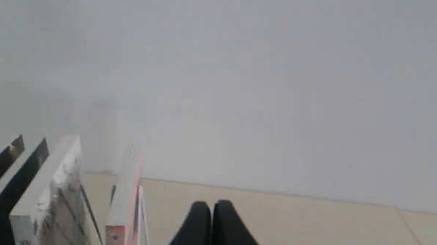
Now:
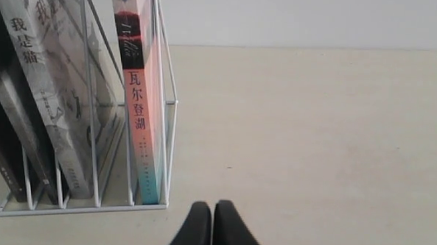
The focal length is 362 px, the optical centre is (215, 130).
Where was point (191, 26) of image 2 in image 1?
[171, 168]
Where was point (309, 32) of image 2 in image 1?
[273, 181]
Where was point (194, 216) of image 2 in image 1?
on the gripper
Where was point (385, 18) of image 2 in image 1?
[337, 176]
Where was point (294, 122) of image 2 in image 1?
out of view
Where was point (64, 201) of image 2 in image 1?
out of view
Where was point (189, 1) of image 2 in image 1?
[170, 149]
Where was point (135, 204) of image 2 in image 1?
out of view
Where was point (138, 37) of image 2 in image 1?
out of view
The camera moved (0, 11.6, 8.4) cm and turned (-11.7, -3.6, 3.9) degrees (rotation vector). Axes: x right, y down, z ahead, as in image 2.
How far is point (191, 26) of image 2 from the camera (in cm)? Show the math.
In image 1: (171, 168)
Lens distortion: small
Without the rotation = (171, 168) rotated by (11.7, 3.6, -3.9) degrees = (194, 96)
Shift in y = 96 - 26 = 70 px
Pixels from centre = 96 - 130 = -34 px
Depth = (focal length * move down - pixels from centre * move ahead) / shift = (362 * 11.6 - (-34) * 8.4) / 70 = (4199.2 - (-285.6)) / 70 = 4484.8 / 70 = 64.1 cm
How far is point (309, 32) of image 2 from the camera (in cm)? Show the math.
In image 1: (273, 181)
Lens distortion: small
Without the rotation = (273, 181) rotated by (11.7, 3.6, -3.9) degrees = (297, 102)
Shift in y = 102 - 32 = 70 px
Pixels from centre = 102 - 130 = -28 px
Depth = (focal length * move down - pixels from centre * move ahead) / shift = (362 * 11.6 - (-28) * 8.4) / 70 = (4199.2 - (-235.2)) / 70 = 4434.4 / 70 = 63.3 cm
